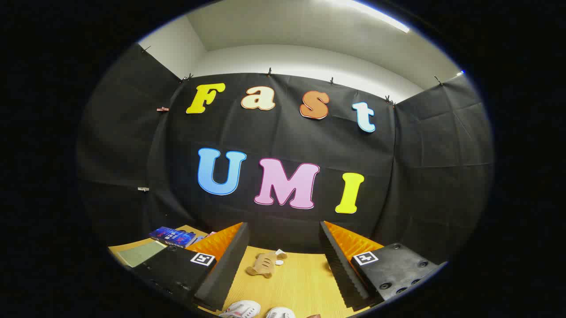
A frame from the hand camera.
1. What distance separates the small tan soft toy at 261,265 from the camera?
46.7 centimetres.
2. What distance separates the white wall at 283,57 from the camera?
104.0 centimetres.
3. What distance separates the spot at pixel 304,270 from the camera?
51.3 centimetres.
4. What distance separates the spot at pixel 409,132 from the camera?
79.4 centimetres.
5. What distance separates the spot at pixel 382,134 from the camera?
90.6 centimetres.
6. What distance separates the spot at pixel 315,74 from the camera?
100.5 centimetres.
